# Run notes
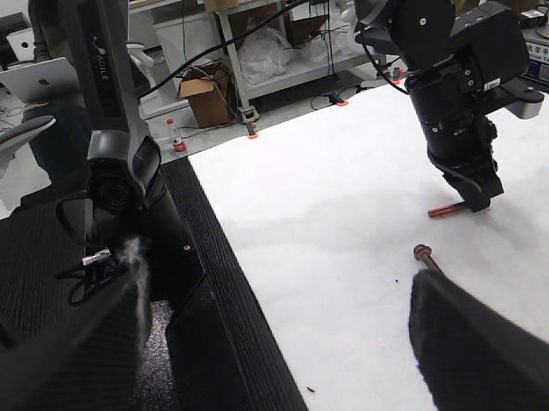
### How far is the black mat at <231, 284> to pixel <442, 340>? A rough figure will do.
around 44 cm

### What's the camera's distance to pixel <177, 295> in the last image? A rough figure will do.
around 50 cm

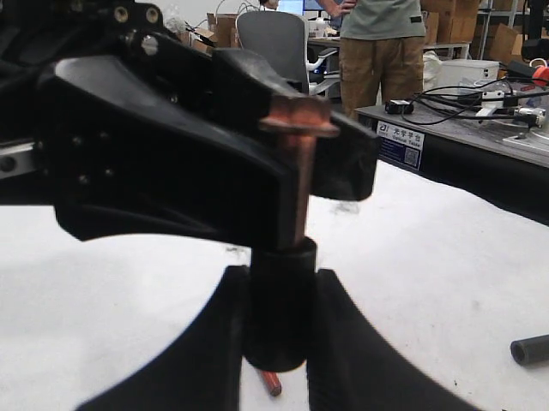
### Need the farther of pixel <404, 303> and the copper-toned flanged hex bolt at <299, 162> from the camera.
pixel <404, 303>

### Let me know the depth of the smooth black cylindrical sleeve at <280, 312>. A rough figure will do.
around 11 cm

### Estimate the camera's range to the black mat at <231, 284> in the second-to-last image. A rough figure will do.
around 51 cm

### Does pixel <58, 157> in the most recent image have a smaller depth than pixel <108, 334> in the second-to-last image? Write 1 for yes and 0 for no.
0

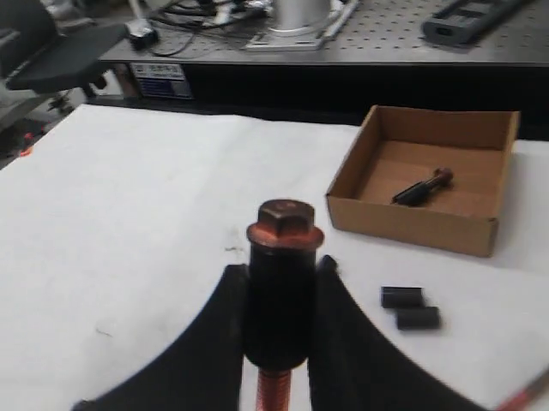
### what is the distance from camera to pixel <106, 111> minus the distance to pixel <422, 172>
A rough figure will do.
around 32 cm

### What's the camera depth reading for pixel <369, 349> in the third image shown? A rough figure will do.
around 8 cm

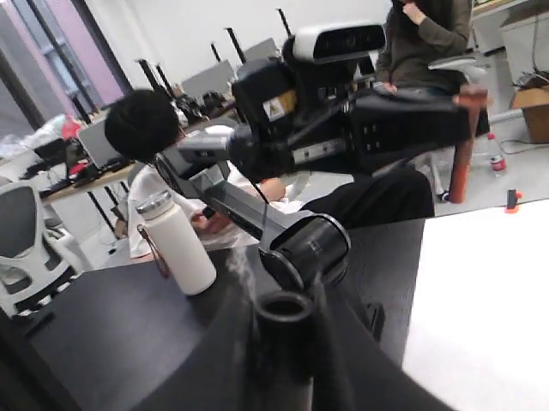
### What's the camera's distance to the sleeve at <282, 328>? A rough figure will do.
around 11 cm

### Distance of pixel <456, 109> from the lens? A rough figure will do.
around 24 cm

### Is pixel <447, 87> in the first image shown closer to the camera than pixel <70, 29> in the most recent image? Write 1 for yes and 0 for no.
1

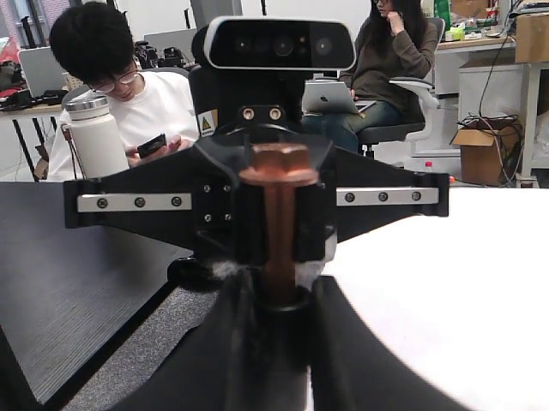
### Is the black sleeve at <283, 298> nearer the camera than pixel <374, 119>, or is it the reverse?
the black sleeve at <283, 298>

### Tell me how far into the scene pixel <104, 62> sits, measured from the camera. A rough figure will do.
around 122 cm

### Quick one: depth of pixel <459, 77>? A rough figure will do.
around 302 cm

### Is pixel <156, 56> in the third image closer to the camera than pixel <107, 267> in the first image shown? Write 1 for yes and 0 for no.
0

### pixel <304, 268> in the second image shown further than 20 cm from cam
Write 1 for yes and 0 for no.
0

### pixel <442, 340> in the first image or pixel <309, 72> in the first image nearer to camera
pixel <442, 340> in the first image

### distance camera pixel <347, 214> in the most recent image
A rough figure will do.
around 17 cm

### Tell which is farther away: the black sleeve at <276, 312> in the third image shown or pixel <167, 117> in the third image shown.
pixel <167, 117> in the third image shown

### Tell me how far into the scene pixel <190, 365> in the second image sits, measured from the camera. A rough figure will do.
around 8 cm

